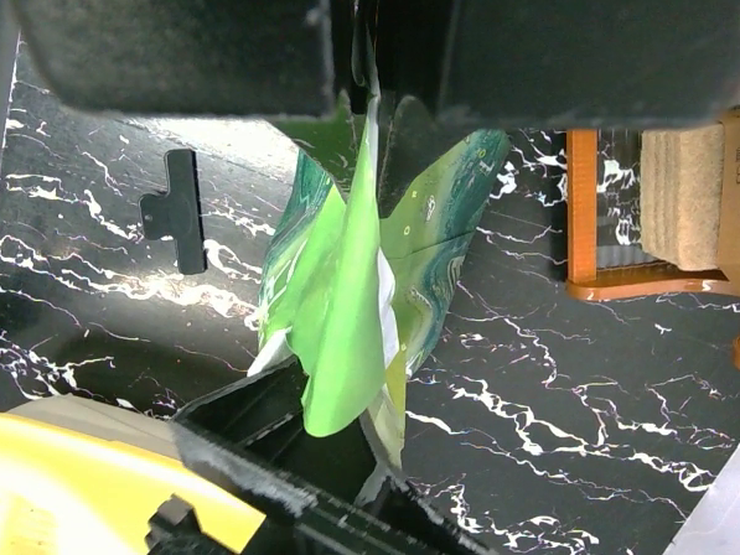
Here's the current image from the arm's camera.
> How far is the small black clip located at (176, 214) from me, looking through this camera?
0.382 m
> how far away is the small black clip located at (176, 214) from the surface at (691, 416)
0.496 m
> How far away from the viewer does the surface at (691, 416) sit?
0.456 m
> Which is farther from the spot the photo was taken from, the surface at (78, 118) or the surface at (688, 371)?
the surface at (688, 371)
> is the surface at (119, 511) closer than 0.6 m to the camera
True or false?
true
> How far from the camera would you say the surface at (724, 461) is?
0.471 m
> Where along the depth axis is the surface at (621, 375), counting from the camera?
0.442 m
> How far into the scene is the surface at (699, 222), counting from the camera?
0.327 m
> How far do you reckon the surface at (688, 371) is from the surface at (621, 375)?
0.061 m
